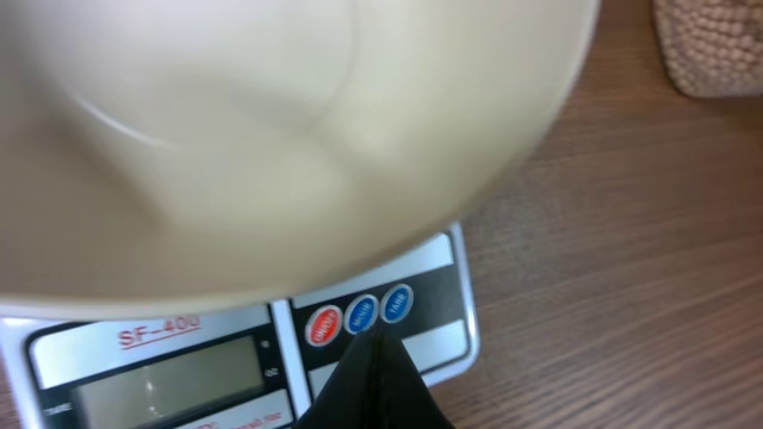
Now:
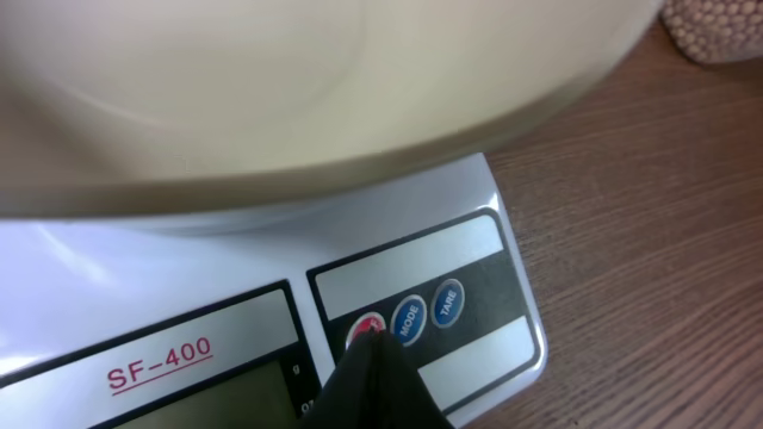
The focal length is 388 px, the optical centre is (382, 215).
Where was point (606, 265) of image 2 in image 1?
[552, 279]
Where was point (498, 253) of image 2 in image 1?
[448, 266]
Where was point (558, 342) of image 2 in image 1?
[494, 341]
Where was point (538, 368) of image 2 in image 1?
[468, 362]
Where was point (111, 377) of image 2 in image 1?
[122, 336]
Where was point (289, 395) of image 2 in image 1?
[258, 361]
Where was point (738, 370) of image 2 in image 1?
[651, 378]
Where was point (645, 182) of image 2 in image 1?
[606, 208]
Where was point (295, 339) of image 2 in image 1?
[266, 321]
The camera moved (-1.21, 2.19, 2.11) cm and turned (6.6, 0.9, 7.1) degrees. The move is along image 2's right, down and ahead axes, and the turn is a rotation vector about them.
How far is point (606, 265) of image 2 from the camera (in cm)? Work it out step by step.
Same point in image 1: (552, 279)
Lens distortion: small
Corrected for the turn = (552, 279) rotated by (-6.6, -0.9, -7.1) degrees = (558, 304)
Disparity in x = 558 − 606 = -48 px
Pixels from centre = 558 − 382 = 176 px
Depth = (focal length × move right − pixels from centre × move ahead) / disparity = (388 × (-1.21) − 176 × 2.11) / (-48) = (-469.48 − 371.36) / (-48) = -840.84 / (-48) = 17.5 cm
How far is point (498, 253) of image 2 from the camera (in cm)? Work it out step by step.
Same point in image 1: (448, 266)
Lens distortion: small
Corrected for the turn = (448, 266) rotated by (-6.6, -0.9, -7.1) degrees = (452, 304)
Disparity in y = 304 − 253 = 51 px
Pixels from centre = 304 − 215 = 89 px
Depth = (focal length × move down − pixels from centre × move ahead) / disparity = (388 × 2.19 − 89 × 2.11) / 51 = (849.72 − 187.79) / 51 = 661.93 / 51 = 13.0 cm
